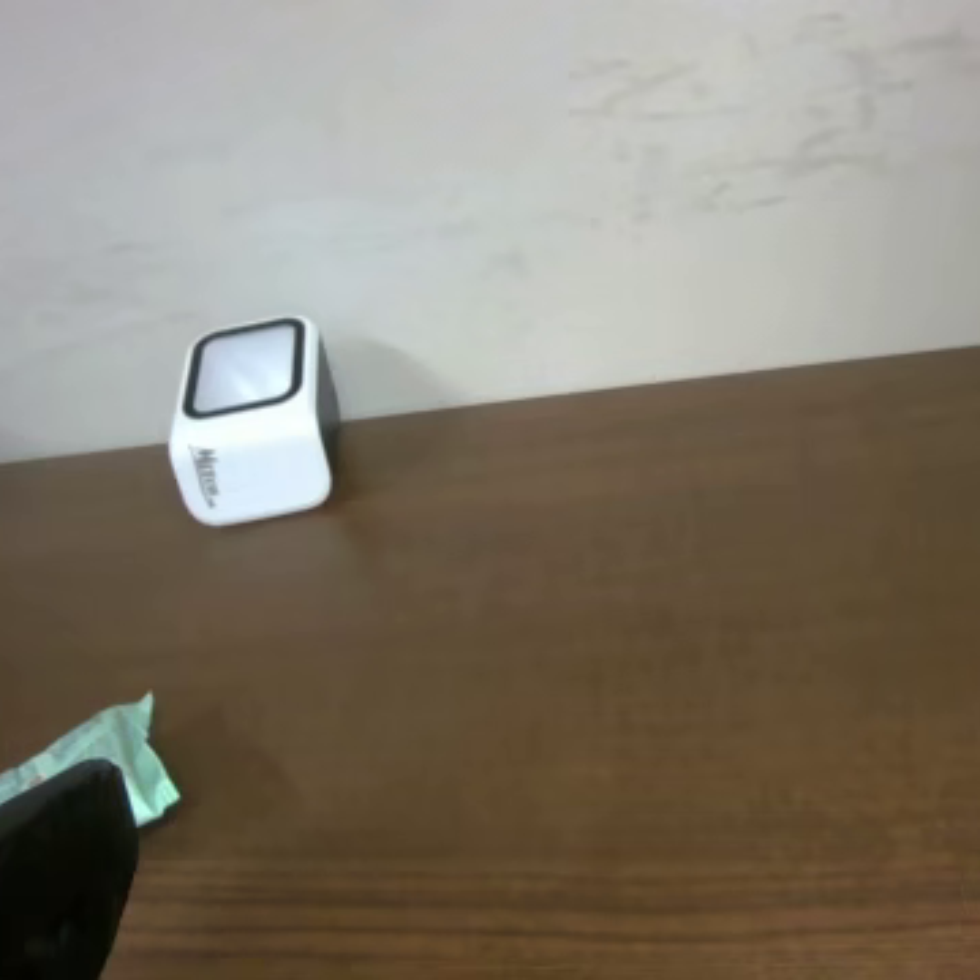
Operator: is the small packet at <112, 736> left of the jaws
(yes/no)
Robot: Yes.
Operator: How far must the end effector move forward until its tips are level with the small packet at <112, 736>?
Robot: The small packet at <112, 736>: 7.3 inches.
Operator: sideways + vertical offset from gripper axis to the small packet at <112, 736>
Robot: It's 6.6 inches left and 5.9 inches down.
